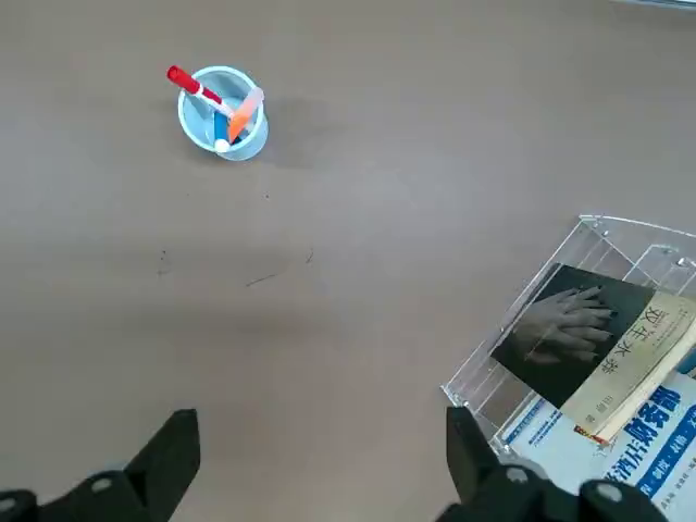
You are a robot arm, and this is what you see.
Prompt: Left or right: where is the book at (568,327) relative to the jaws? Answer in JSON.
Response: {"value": "right"}

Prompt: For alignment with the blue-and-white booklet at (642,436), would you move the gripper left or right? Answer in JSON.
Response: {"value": "right"}

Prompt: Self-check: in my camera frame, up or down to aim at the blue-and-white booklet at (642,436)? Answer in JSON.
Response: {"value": "down"}

